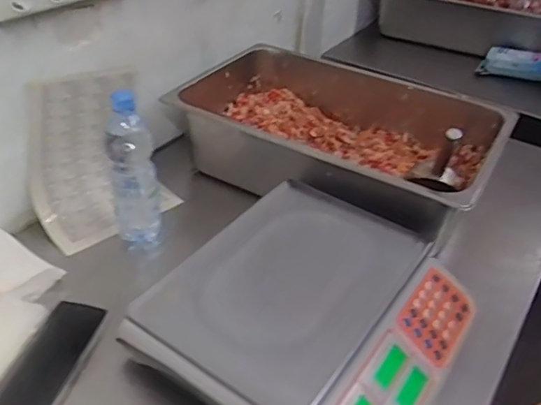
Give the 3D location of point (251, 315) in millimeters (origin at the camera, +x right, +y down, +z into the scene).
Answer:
(-21, 125, 588)

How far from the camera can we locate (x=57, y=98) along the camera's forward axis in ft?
2.672

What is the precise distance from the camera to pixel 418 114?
100.3 cm

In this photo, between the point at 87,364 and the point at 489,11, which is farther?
the point at 489,11

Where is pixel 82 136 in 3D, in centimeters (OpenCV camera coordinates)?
(-31.1, -10.9, 88.0)

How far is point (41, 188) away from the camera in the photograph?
2.759 feet

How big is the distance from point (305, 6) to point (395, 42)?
377mm

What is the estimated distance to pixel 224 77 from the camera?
107.5 centimetres

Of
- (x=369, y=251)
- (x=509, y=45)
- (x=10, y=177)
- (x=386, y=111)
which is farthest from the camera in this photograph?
(x=509, y=45)

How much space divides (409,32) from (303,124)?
0.680 metres

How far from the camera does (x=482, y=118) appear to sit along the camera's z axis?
3.087 ft

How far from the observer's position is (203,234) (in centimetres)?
99.0

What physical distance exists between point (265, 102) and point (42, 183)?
45.2 centimetres

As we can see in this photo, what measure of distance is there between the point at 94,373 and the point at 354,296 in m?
0.329

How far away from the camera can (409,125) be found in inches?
40.65

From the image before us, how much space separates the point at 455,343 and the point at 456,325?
26mm

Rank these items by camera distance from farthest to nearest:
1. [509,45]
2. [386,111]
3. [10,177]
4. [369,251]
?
[509,45]
[386,111]
[10,177]
[369,251]

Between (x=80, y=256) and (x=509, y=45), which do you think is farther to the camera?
(x=509, y=45)

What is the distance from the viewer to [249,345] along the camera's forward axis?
0.556 meters

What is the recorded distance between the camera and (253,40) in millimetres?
1230

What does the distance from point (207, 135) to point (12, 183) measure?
314mm

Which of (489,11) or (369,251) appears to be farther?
(489,11)

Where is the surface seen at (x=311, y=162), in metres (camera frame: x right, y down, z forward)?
(0.061, -0.060, 0.798)
